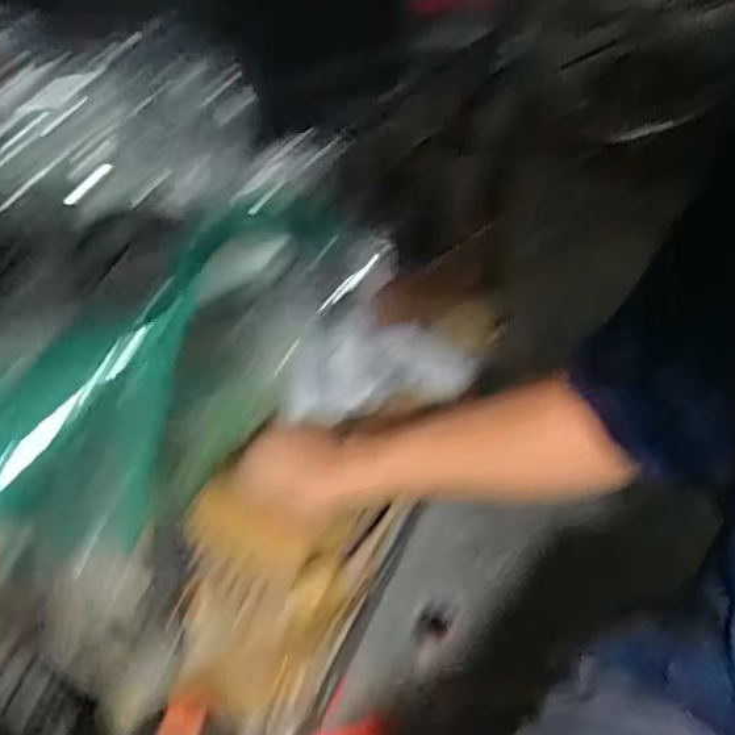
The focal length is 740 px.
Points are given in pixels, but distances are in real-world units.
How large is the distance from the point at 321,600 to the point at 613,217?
1.559 meters

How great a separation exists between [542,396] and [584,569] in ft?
1.656

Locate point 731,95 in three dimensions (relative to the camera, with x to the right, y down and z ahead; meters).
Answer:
(0.925, -0.691, 1.867)

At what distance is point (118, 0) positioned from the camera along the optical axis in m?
0.558

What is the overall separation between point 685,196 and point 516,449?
1680mm

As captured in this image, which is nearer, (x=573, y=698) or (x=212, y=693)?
(x=573, y=698)

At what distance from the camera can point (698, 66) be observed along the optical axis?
5.944 feet

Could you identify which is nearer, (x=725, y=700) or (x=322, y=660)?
(x=725, y=700)

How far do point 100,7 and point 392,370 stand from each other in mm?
444

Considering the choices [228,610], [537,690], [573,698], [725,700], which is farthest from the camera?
[537,690]

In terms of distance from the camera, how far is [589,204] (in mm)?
1921

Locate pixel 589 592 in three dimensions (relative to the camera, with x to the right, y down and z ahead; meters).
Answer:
(0.282, 0.286, 0.932)

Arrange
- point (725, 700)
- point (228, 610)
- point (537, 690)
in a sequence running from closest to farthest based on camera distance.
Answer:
point (725, 700), point (228, 610), point (537, 690)

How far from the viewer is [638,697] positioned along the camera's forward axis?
0.429m

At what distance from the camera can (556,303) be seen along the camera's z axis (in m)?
1.838

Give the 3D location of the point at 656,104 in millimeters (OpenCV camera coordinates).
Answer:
(732, -665, 1861)

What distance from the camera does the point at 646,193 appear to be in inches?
77.31

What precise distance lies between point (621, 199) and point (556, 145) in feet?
0.805

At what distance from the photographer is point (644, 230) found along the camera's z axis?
6.474ft

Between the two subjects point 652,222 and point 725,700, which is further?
point 652,222

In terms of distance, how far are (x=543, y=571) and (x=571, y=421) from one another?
1.660ft

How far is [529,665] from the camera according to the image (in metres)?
0.894

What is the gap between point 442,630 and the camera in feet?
3.095
